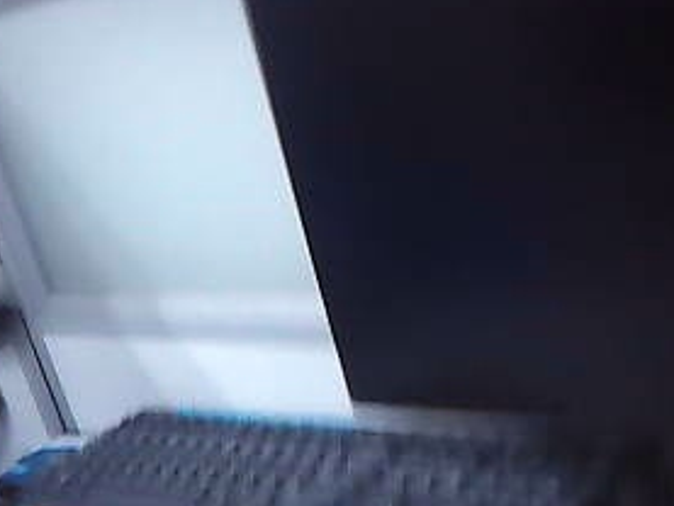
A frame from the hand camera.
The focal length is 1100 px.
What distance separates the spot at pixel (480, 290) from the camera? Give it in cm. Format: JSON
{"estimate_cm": 52.9}

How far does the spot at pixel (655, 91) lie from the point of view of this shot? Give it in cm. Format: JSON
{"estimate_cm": 44.3}

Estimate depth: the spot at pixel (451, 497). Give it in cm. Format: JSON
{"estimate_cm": 60.4}

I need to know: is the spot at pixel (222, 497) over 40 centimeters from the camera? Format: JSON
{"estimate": true}

